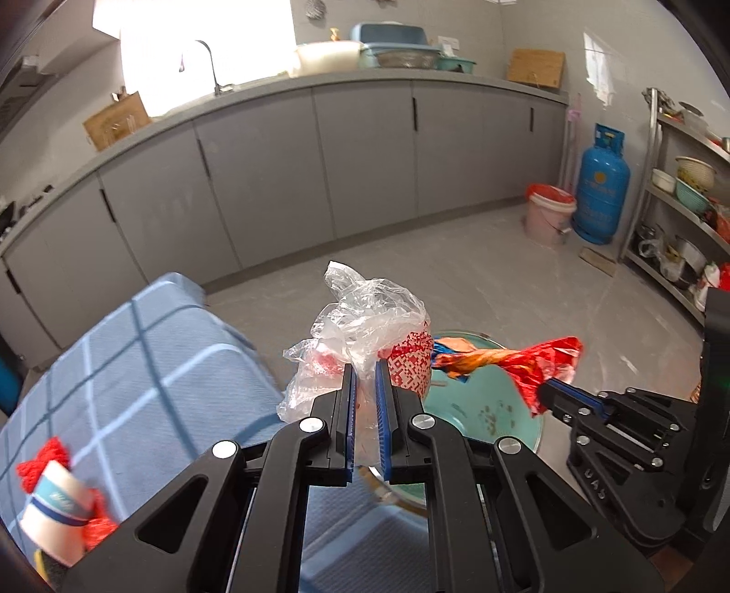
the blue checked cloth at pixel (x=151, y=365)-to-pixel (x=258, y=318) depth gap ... 77.6 centimeters
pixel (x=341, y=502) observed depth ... 14.2 centimeters
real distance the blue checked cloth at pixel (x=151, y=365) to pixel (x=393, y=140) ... 112.3 centimeters
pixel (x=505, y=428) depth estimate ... 34.4 centimeters
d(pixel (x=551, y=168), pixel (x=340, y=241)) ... 153.8 centimeters
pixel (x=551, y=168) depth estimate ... 144.1 centimeters
